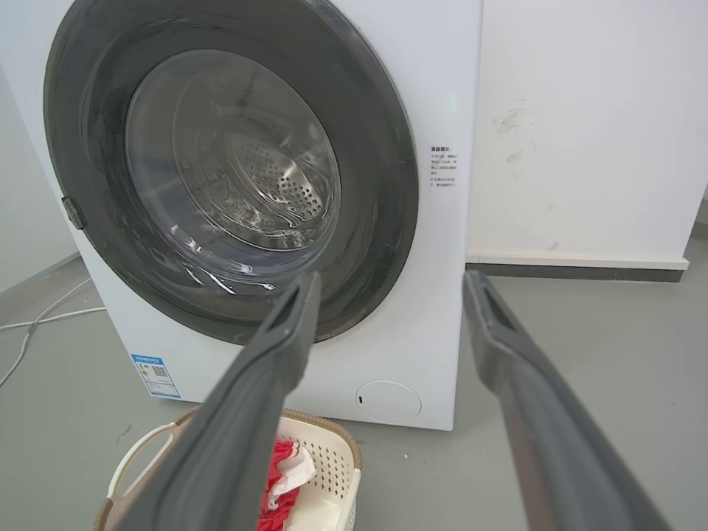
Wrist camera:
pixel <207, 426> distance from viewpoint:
6.9 cm
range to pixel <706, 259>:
105.4 cm
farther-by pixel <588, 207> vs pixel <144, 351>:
23.2 cm
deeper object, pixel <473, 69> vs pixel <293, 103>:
Pixel <293, 103>
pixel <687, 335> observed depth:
79.2 cm
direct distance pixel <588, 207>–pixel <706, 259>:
51.6 cm
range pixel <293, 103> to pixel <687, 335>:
99.3 cm
